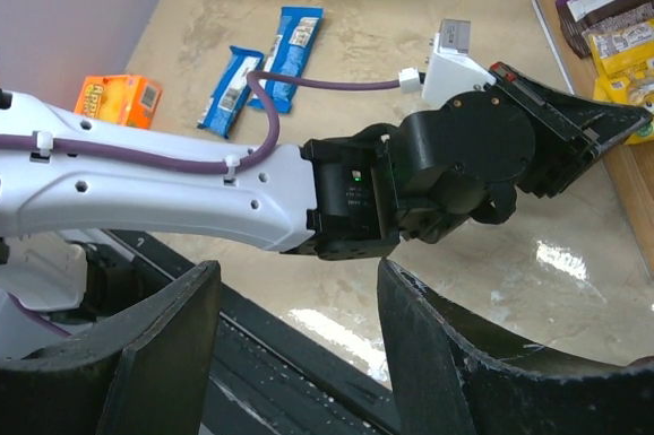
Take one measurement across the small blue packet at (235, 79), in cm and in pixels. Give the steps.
True size ≈ 11.9 cm
Edge pixels: (213, 131), (248, 50)
Size in the image = √((248 - 213)² + (131 - 50)²) = 88 px
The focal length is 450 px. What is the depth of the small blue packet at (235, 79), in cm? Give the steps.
Depth = focal length × true size / size in the image = 450 × 11.9 / 88 = 60.9 cm
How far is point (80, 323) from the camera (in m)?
0.522
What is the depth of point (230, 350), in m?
0.509
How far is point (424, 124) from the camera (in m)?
0.242
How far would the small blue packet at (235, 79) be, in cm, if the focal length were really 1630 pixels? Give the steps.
Depth = focal length × true size / size in the image = 1630 × 11.9 / 88 = 220.4 cm
